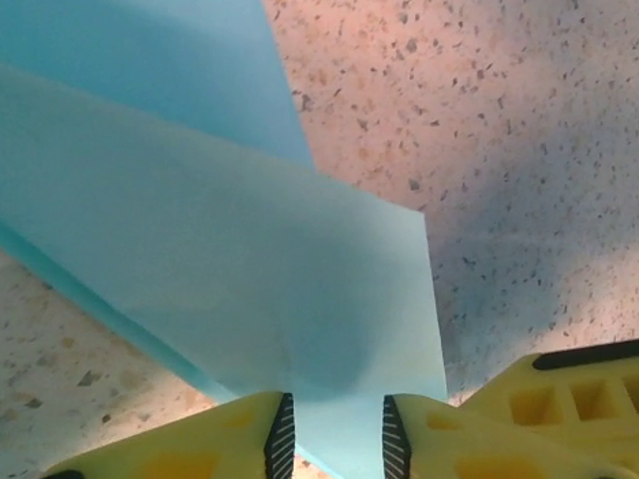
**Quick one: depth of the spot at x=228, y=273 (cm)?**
approx. 10.7 cm

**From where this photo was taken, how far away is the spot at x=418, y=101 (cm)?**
approx. 13.6 cm

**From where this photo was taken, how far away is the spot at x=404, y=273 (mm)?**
approx. 140 mm

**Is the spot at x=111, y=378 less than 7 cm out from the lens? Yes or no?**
no

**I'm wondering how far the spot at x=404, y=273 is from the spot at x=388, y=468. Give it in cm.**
approx. 6.0 cm

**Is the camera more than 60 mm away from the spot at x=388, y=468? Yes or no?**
yes

